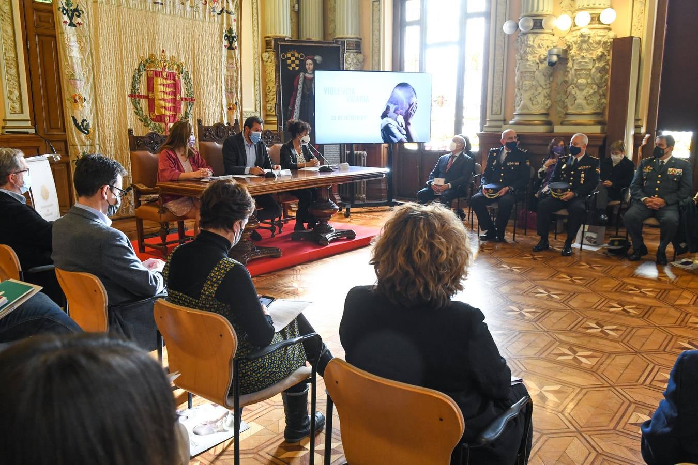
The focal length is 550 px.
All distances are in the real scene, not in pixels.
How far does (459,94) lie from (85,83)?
493 centimetres

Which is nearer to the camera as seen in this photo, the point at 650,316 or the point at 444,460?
the point at 444,460

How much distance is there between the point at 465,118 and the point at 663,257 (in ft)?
12.1

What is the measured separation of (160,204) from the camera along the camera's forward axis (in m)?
5.04

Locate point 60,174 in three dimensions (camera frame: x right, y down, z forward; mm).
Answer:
(-3567, -719, 6840)

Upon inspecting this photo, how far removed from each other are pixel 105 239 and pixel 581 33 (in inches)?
231

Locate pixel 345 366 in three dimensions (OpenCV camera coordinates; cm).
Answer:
(-1, 35, 147)

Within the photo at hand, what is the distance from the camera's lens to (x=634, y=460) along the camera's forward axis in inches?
87.1

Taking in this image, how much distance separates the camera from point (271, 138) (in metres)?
6.87

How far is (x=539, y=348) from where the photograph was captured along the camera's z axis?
10.8 ft

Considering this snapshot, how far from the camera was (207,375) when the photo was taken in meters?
1.98

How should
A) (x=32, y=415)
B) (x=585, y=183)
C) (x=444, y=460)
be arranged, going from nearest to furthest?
(x=32, y=415) → (x=444, y=460) → (x=585, y=183)

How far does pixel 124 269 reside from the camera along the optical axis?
2.44m

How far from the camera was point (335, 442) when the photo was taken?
93.2 inches

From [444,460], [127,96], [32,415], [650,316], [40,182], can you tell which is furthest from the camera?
[127,96]

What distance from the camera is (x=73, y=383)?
0.46m

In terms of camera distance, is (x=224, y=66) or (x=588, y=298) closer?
(x=588, y=298)

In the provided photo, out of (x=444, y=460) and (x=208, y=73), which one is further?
(x=208, y=73)

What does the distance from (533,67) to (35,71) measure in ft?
19.6

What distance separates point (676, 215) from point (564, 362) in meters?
2.77

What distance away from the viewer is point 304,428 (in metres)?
2.40

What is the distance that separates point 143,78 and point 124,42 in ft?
1.54

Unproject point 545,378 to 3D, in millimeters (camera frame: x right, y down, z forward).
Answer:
(1035, 771, 2922)
